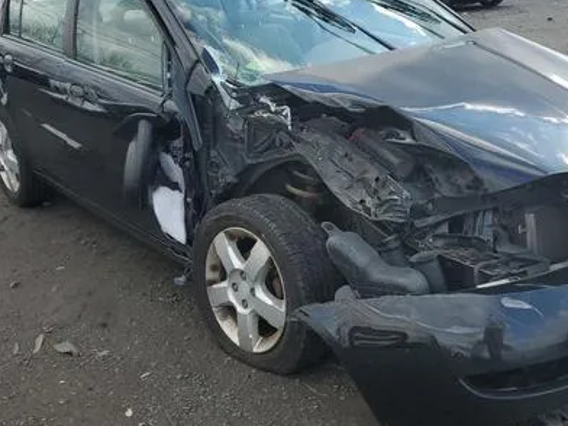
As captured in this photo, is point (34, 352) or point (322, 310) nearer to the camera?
point (322, 310)

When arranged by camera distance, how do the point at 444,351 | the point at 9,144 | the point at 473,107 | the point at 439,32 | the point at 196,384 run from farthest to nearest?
the point at 9,144, the point at 439,32, the point at 196,384, the point at 473,107, the point at 444,351

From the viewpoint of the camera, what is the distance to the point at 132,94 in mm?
3350

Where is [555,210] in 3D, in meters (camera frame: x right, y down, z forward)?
(0.86, -0.01, 2.23)

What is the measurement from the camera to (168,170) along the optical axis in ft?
10.9

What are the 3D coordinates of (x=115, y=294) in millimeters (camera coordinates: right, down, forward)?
(-865, 420, 3820)

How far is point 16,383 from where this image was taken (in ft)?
10.4

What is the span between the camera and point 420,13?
380cm

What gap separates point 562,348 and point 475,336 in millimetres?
260

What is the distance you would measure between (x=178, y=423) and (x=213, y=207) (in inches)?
34.7

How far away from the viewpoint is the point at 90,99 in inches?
142

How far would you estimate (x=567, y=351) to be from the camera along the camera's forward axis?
2.07 meters

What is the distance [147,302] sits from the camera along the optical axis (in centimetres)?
372

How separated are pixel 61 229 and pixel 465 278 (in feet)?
10.2

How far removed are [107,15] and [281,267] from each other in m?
1.78

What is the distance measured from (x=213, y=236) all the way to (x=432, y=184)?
1.00 m

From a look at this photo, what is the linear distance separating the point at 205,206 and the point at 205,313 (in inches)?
18.2

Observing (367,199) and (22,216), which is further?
(22,216)

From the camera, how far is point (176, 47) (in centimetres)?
314

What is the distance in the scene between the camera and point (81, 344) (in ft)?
11.2

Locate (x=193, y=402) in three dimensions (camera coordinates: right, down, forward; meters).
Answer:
(-0.35, 0.74, 2.91)

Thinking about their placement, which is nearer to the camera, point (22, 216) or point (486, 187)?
point (486, 187)

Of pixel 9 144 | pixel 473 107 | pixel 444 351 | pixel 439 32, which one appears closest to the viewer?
pixel 444 351
